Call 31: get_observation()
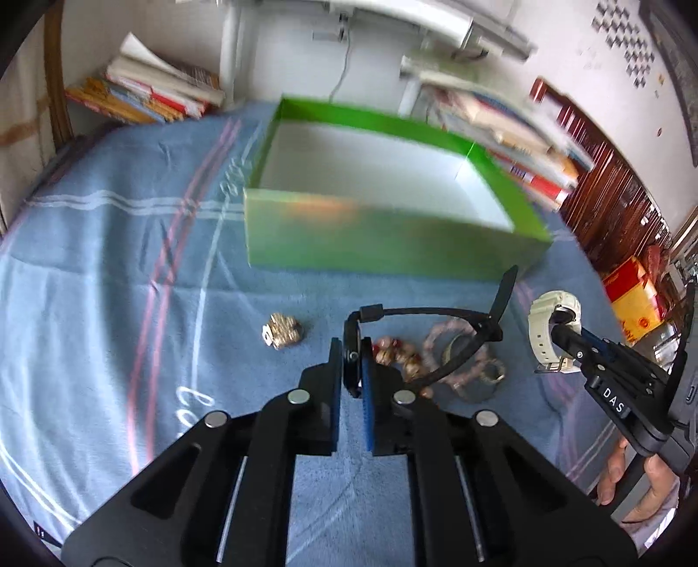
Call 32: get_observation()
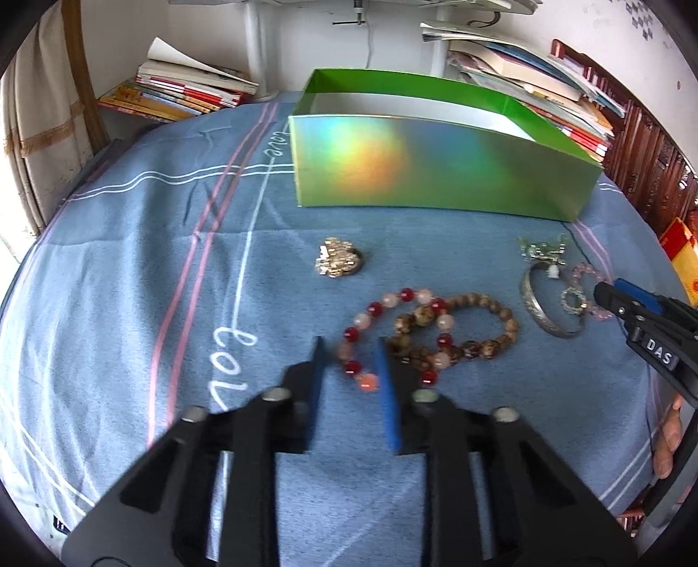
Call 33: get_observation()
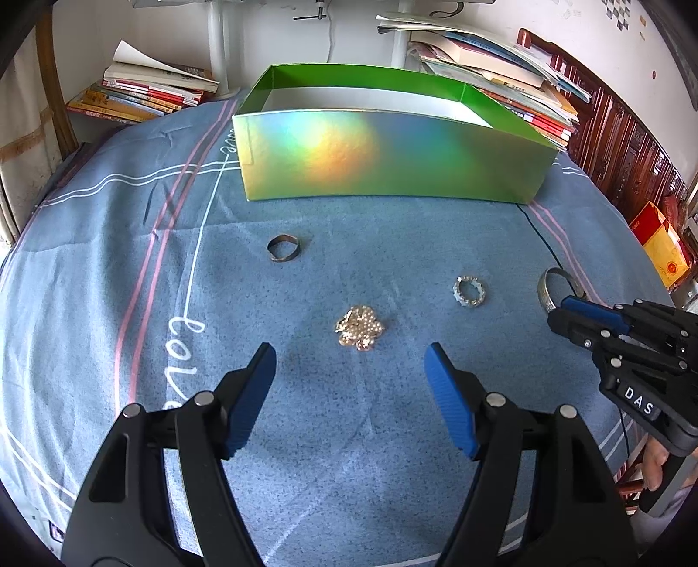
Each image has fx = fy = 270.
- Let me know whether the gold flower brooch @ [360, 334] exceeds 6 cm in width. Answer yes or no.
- no
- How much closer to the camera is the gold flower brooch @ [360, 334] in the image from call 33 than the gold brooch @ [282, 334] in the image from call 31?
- 3.8 cm
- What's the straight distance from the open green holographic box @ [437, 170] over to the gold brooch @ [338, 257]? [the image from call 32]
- 9.3 cm
